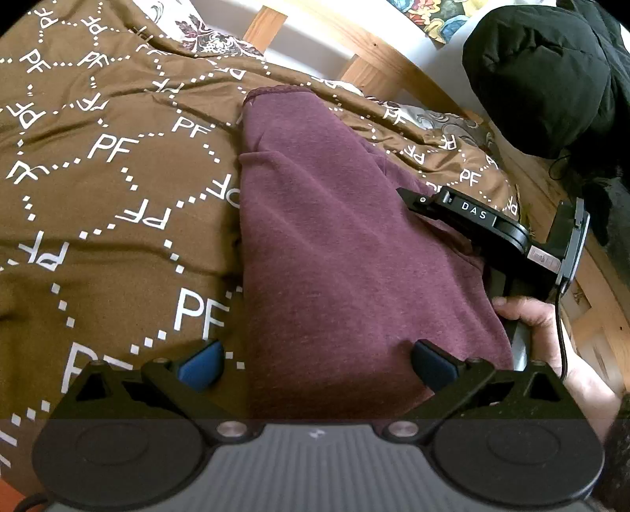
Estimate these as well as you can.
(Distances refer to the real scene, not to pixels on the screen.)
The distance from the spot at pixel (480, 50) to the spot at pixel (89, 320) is 50.5 centimeters.
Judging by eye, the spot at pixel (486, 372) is 8.3 centimeters from the camera.
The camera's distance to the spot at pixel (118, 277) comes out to 12.9 centimeters.
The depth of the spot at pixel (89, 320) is 10.9 centimeters.
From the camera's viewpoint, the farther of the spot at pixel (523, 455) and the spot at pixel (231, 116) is the spot at pixel (231, 116).
